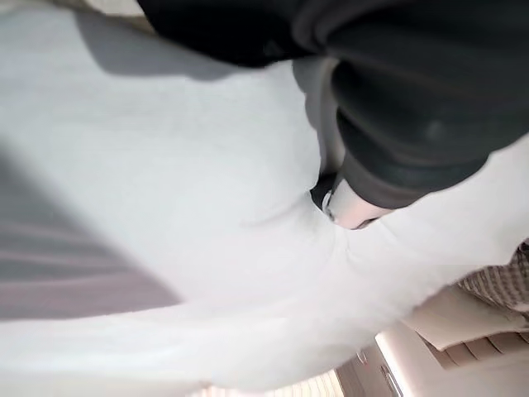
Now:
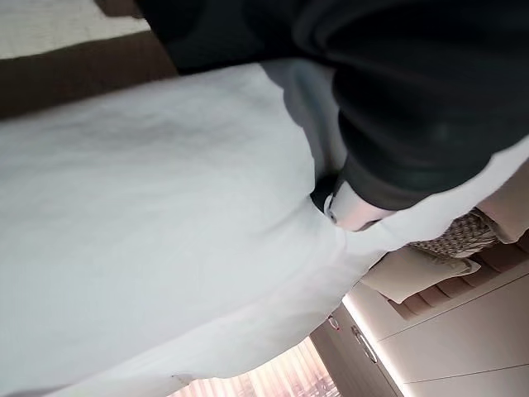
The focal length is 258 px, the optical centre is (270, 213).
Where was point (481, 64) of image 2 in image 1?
on the gripper
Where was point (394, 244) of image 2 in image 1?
[454, 250]
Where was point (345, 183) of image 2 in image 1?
on the gripper
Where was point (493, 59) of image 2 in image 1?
on the gripper
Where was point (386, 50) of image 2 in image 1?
on the gripper
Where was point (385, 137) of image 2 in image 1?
on the gripper
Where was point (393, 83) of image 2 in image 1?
on the gripper
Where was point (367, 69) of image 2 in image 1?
on the gripper
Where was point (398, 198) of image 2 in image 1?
on the gripper
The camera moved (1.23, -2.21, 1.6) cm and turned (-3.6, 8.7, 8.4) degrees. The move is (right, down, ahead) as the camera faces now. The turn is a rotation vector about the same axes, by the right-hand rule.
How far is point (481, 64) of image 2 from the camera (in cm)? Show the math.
Same point in image 1: it moves with the camera, so can't triangulate
Depth ~ 4.4 cm
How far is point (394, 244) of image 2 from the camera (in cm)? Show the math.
Same point in image 1: (454, 250)
Lens distortion: small
Without the rotation = (454, 250) rotated by (3.6, -8.7, -8.4) degrees = (402, 209)
Shift in y = 209 - 244 = -35 px
Pixels from centre = 209 - 213 = -4 px
Depth = (focal length * move down - pixels from centre * move ahead) / shift = (258 * (-2.21) - (-4) * 1.6) / (-35) = (-570.18 - (-6.4)) / (-35) = -563.78 / (-35) = 16.1 cm
